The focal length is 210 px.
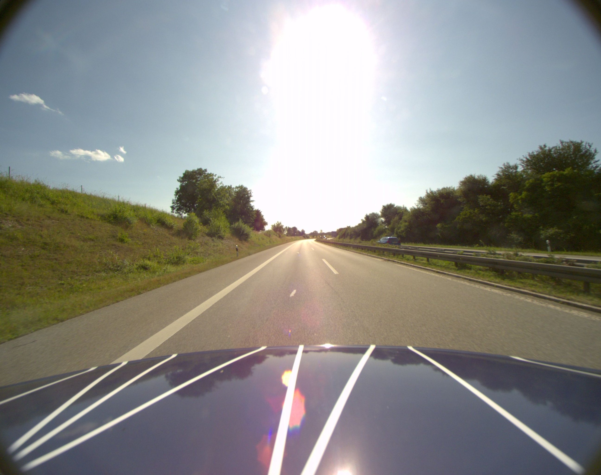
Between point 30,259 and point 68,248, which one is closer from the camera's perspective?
point 30,259

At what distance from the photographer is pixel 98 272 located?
9275 millimetres

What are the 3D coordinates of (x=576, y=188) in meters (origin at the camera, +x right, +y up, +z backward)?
(24.39, 4.52, -18.72)

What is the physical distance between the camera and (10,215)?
31.3 feet

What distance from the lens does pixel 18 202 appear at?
10528 mm

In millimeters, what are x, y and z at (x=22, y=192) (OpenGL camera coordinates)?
(-14515, 2463, -10954)

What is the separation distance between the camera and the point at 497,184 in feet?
89.4

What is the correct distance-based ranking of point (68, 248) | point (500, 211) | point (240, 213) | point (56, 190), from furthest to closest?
point (240, 213) > point (500, 211) > point (56, 190) > point (68, 248)

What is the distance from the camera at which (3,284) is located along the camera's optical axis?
6483 millimetres

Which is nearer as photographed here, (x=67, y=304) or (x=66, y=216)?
(x=67, y=304)

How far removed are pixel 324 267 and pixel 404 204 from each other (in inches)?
2337

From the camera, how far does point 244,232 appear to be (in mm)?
38649

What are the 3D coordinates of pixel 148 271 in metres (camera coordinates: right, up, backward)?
(-8.15, -1.70, -11.21)

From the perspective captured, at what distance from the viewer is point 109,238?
1257 cm

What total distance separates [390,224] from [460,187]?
23.2 m

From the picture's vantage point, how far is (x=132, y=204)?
20.1m

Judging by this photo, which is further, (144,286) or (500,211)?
(500,211)

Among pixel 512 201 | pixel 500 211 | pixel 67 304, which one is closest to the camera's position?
pixel 67 304

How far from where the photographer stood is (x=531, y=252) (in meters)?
17.2

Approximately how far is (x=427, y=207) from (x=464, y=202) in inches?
207

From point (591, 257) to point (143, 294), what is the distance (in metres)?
23.8

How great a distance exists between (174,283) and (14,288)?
175 inches

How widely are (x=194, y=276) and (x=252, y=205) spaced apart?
43482 millimetres
